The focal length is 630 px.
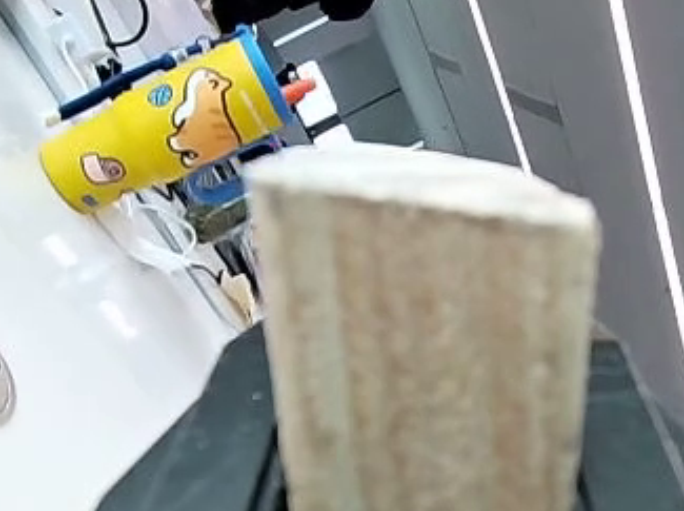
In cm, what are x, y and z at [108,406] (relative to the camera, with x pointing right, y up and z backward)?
(-15.8, -10.4, -45.6)

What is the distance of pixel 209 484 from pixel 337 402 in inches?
0.58

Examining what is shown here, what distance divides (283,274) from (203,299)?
2.594ft

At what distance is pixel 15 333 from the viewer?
40.1 centimetres

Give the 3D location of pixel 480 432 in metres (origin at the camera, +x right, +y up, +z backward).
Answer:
(0.012, -0.015, -0.052)

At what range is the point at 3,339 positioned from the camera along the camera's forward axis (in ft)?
1.268

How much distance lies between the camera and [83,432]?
1.344 feet

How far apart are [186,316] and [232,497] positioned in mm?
684

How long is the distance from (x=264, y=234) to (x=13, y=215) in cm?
48.1

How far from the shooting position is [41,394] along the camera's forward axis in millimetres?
391

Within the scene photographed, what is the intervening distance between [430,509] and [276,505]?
1.4 centimetres

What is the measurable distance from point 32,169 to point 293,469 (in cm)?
56.2

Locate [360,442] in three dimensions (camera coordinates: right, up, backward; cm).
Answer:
(0.2, -1.6, -5.4)

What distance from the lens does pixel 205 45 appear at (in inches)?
24.46

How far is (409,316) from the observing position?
0.167ft

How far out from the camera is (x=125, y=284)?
1.989ft

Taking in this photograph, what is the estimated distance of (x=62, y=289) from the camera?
487 millimetres

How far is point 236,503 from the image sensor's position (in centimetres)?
5.6
